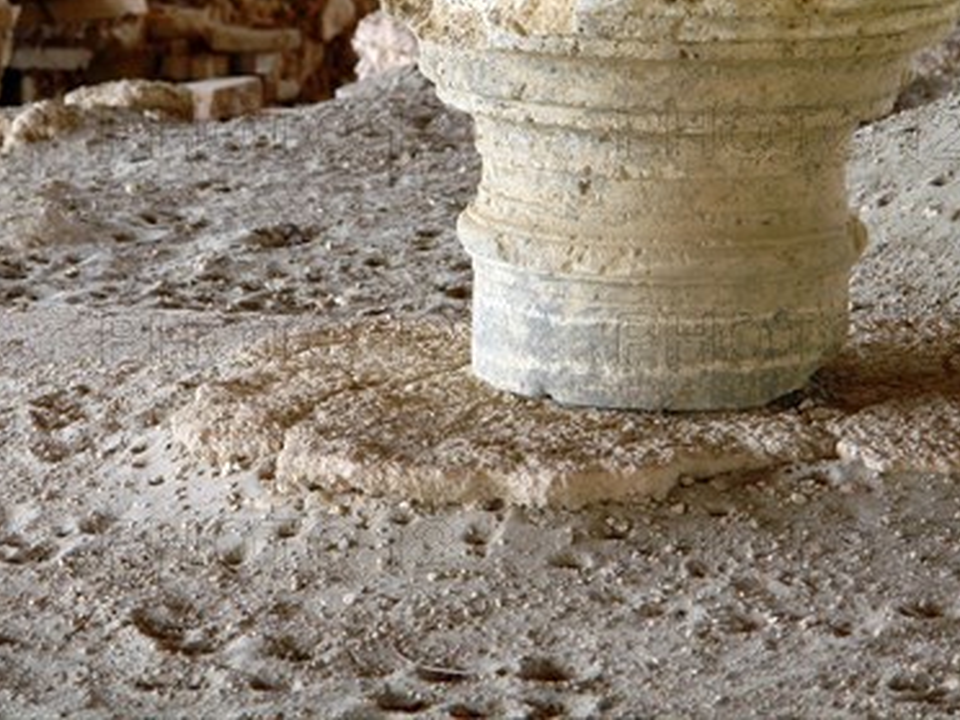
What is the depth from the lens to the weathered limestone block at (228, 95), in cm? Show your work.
Edges: (191, 104), (264, 91)
True size across the view: about 26.8 cm
Size in pixels = sqrt((264 - 191)^2 + (104 - 91)^2) = 74 px
Focal length: about 2370 px
Depth = focal length * true size / size in pixels = 2370 * 26.8 / 74 = 858.3 cm
